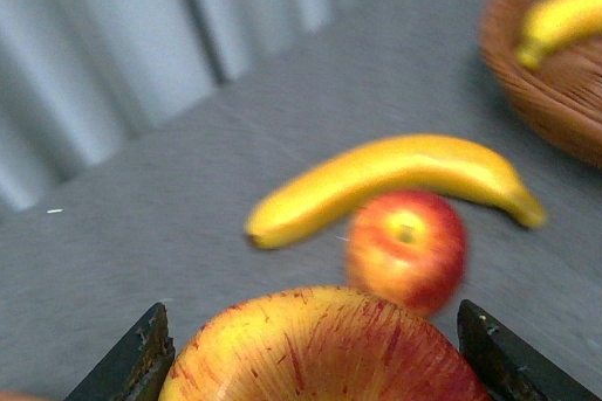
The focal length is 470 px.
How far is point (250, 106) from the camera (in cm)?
48.5
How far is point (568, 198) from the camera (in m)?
0.313
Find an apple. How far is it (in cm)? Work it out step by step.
Location: (405, 248)
Edge pixels: (350, 221), (463, 269)
Size in the image = √((463 − 350)² + (269 − 221)²) = 123 px
Actual size ≈ 6.4 cm
Distance from the camera = focal length × actual size ÷ size in the image = 470 × 6.4 ÷ 123 = 24.5 cm
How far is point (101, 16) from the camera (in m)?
0.438
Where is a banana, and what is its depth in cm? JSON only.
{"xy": [590, 8], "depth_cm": 36.8}
